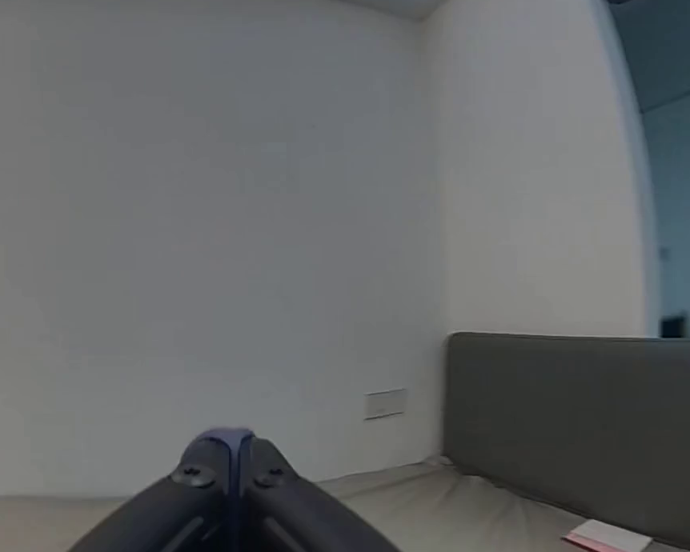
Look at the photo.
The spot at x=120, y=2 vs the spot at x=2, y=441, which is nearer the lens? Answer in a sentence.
The spot at x=120, y=2 and the spot at x=2, y=441 differ in depth, and the closer of them is the spot at x=2, y=441.
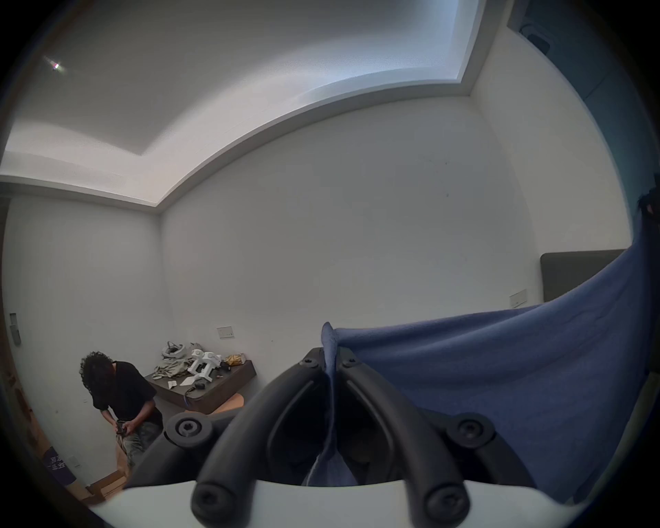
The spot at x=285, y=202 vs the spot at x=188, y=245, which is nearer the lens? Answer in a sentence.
The spot at x=285, y=202 and the spot at x=188, y=245 differ in depth, and the closer of them is the spot at x=285, y=202.
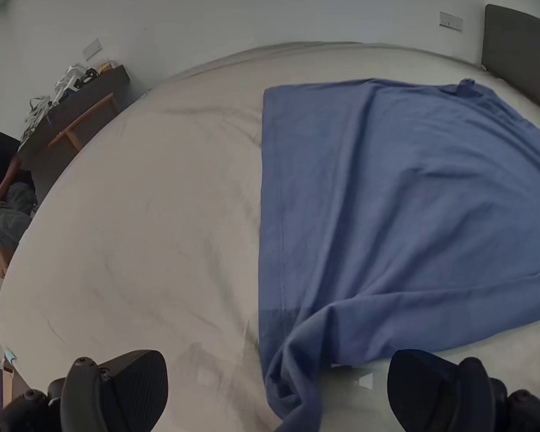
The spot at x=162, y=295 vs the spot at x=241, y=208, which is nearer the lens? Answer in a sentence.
The spot at x=162, y=295 and the spot at x=241, y=208 differ in depth, and the closer of them is the spot at x=162, y=295.
